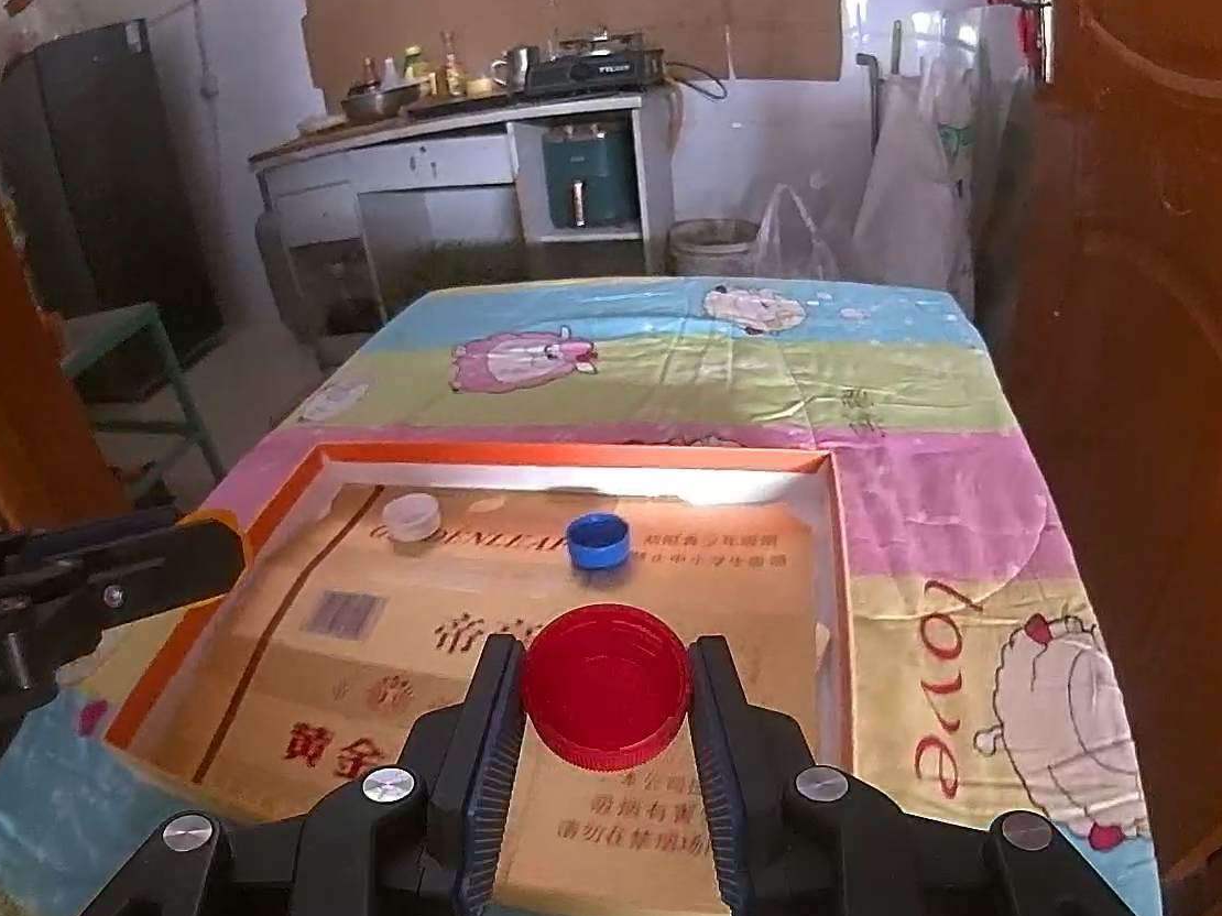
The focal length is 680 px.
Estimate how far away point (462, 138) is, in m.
1.56
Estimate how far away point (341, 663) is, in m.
0.28
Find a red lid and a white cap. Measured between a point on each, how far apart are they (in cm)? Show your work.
Red lid: at (602, 676), depth ≈ 11.7 cm
White cap: at (413, 516), depth ≈ 35.2 cm
Gap in the image plane ≈ 10.5 cm
Depth gap = 35.2 − 11.7 = 23.5 cm
Straight-line distance = √(gap in the image plane² + depth gap²) = √(10.5² + 23.5²) = 25.7 cm
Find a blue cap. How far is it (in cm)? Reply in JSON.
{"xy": [597, 537], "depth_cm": 32.3}
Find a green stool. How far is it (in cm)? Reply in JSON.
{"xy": [95, 333], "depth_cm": 127.7}
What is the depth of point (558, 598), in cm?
30.5
